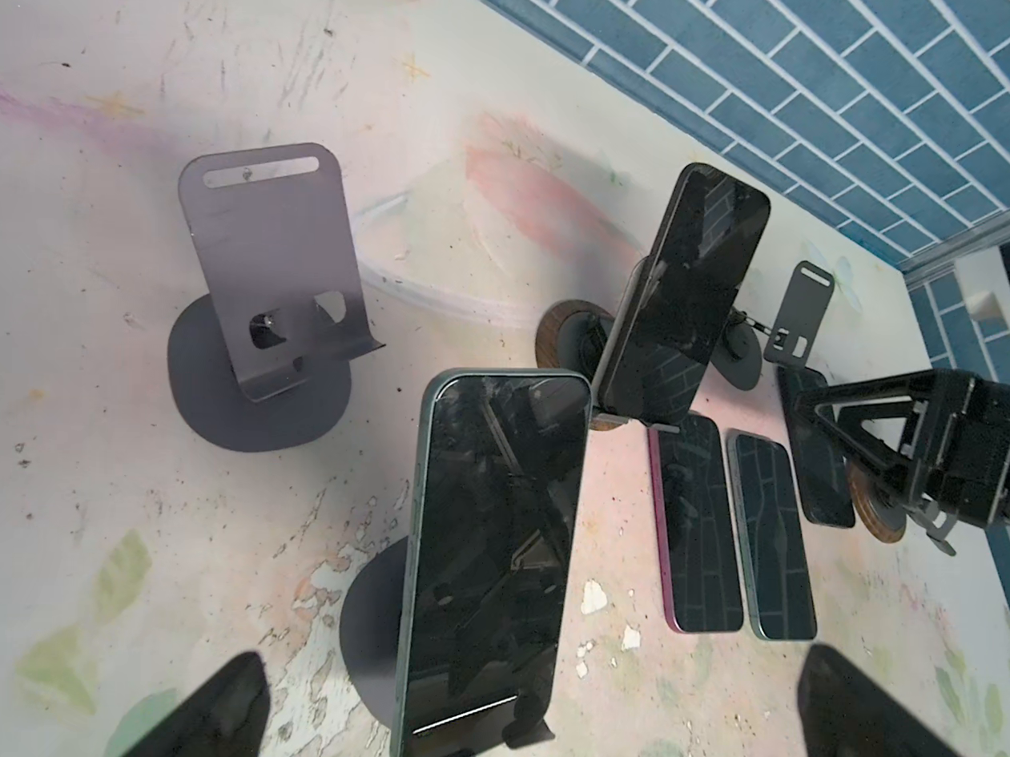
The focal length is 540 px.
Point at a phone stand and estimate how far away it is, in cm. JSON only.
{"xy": [264, 340], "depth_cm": 22.0}
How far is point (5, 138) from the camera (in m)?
0.25
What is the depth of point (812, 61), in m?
0.57
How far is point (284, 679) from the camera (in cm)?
23.7
